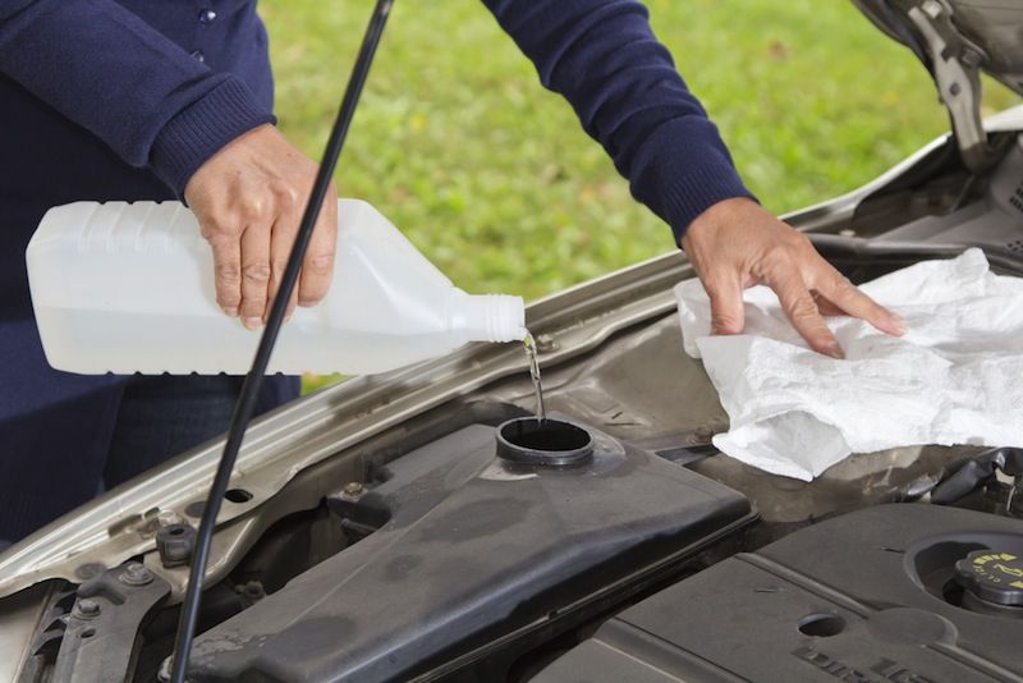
Question: ok so the white plastic jug or the black filler cap neck seen at <544, 443>, which is the big one
(a) the white plastic jug
(b) the black filler cap neck
Answer: a

Question: Would a 0.042 m slot accommodate the white plastic jug widthwise?
(a) No
(b) Yes
Answer: a

Question: Between the black filler cap neck seen at <544, 443> and the white plastic jug seen at <183, 326>, how far is it?
(a) 0.22 m
(b) 0.11 m
(c) 0.44 m
Answer: a

